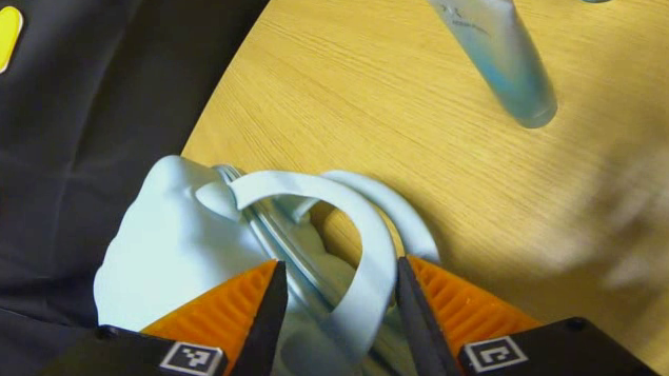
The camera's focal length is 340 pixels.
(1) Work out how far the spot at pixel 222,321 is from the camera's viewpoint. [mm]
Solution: ~93 mm
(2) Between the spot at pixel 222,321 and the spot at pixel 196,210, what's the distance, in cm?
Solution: ~8.5 cm
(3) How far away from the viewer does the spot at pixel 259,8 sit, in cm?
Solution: ~41.7 cm
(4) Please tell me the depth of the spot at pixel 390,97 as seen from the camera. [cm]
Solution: ~22.5 cm
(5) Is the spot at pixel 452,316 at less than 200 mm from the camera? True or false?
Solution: True
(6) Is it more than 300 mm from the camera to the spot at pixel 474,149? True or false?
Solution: False
